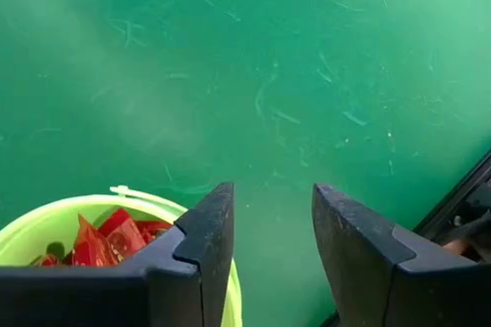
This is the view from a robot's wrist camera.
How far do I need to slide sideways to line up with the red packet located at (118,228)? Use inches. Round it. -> left 4 inches
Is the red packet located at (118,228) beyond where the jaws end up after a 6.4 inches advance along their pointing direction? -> no
